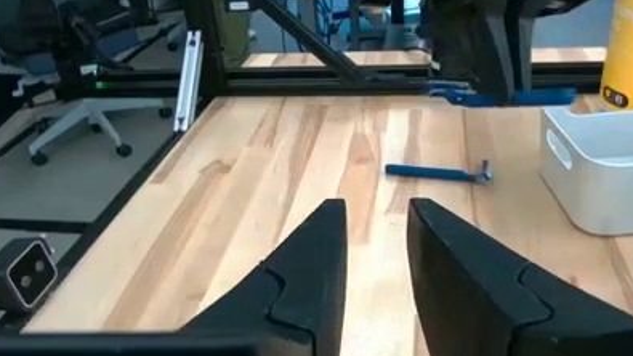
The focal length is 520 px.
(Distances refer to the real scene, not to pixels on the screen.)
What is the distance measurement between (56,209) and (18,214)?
5.63 inches

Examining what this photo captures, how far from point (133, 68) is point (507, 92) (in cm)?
71.3

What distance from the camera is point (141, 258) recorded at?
1.654 ft

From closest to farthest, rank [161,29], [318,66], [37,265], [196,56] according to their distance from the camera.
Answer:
[37,265] → [196,56] → [318,66] → [161,29]

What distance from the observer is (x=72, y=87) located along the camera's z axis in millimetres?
842

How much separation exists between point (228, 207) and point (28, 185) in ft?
6.578

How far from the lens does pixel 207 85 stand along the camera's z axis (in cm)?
78.8

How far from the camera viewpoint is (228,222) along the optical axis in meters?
0.540

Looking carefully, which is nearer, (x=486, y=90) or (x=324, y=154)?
(x=486, y=90)

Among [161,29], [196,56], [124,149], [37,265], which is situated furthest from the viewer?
[161,29]

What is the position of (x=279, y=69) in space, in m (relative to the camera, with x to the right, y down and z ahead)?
(-0.058, -0.175, 0.833)

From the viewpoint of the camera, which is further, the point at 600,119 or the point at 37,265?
the point at 600,119

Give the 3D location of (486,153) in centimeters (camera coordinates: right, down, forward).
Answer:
(19.7, -3.0, 59.9)

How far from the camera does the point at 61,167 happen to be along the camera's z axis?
2.336m

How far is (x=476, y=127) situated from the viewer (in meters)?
0.653

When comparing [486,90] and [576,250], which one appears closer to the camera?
[486,90]

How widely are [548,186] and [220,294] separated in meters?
0.340

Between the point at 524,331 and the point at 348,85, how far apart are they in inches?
28.52

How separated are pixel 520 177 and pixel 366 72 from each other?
0.987 feet

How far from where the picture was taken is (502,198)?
0.526m

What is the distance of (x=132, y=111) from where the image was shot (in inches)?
108.37

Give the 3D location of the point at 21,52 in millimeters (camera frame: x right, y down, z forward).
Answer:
(-1168, -502, 2077)

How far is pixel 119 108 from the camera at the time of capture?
8.945ft
